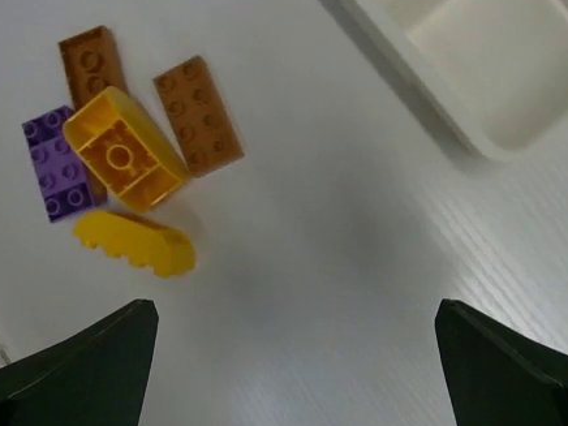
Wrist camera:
Please say whether the yellow curved lego at [159, 246] is too wide for gripper fingers that open to 6 cm.
A) Yes
B) No
B

In the image, should the yellow curved lego at [159, 246] move up or down to reach the brown lego at [199, 123]?
A) down
B) up
B

Check this for me: is the brown lego at [199, 123] narrower than 5 cm?
A) Yes
B) No
A

In which horizontal direction must the yellow curved lego at [159, 246] be translated to be centred in the frame?
A) right
B) left
A

